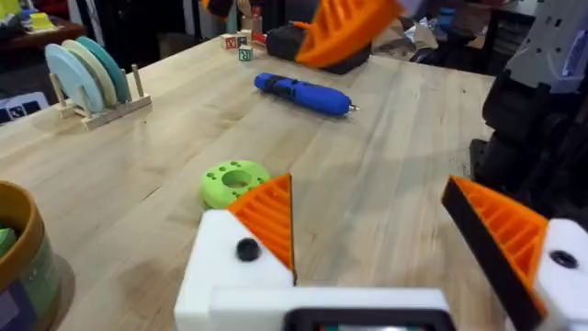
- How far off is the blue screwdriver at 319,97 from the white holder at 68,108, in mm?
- 427 mm
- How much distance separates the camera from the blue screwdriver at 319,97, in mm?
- 603 mm
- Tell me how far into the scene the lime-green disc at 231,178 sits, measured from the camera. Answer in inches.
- 17.0 in
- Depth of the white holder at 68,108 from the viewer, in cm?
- 56.1 cm
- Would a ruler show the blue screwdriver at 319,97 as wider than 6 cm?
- No
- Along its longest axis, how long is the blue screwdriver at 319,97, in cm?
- 21.6 cm
